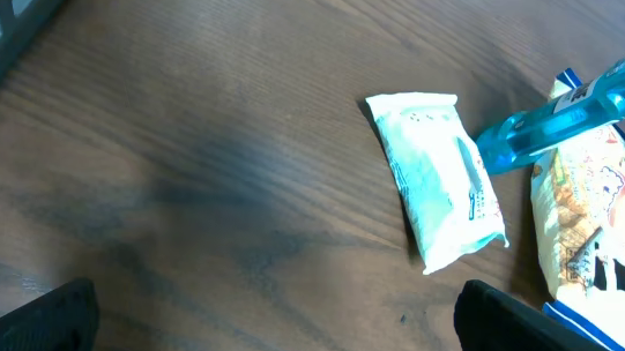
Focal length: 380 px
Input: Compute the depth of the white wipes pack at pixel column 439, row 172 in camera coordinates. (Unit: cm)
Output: Around 23.6 centimeters
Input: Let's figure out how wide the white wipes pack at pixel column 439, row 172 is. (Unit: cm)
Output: Around 5.7 centimeters
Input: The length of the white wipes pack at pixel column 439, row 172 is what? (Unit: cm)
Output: Around 11.4 centimeters
